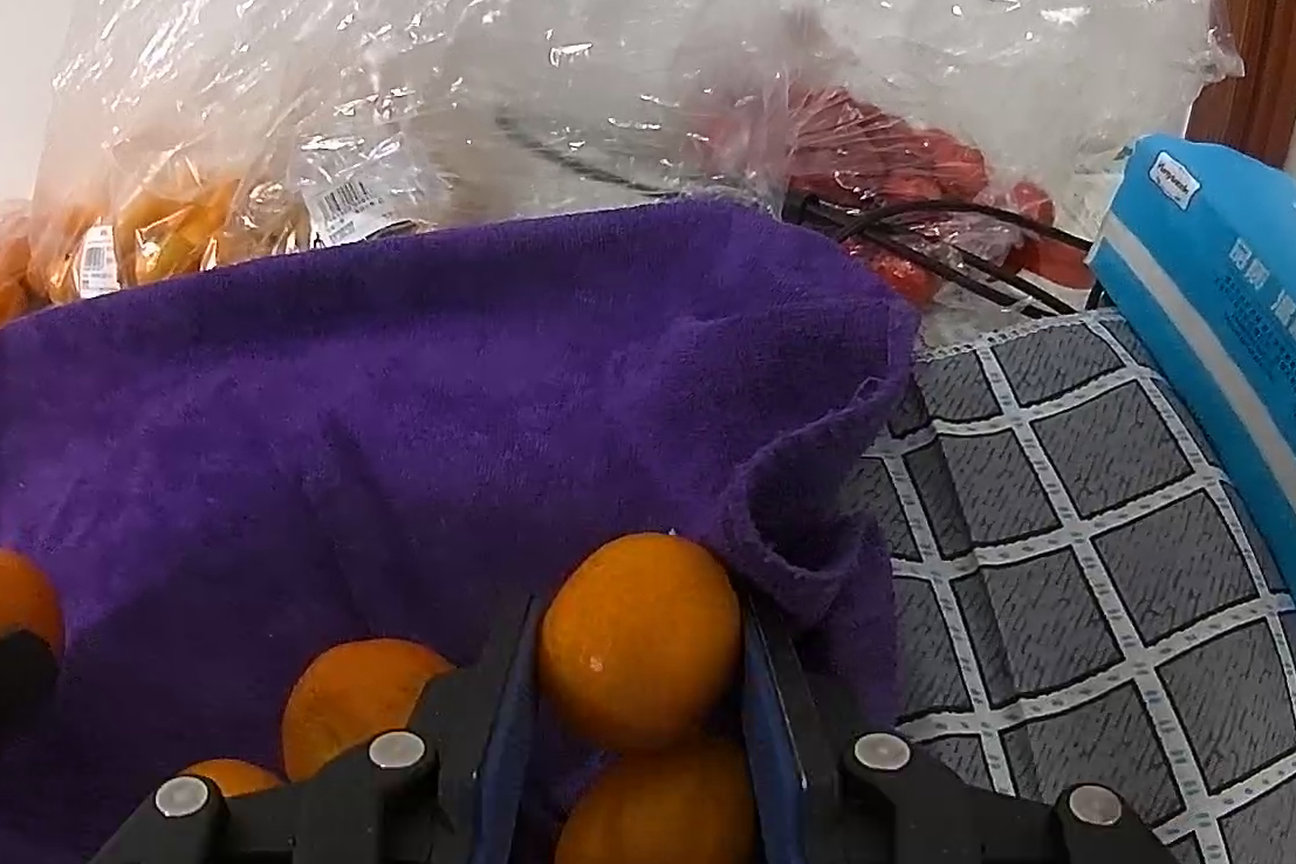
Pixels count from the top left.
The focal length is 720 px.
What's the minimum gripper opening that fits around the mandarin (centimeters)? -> 3.0 centimeters
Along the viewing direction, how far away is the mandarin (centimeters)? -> 10.2 centimeters
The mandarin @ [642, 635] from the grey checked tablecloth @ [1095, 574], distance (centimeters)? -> 11.7 centimeters
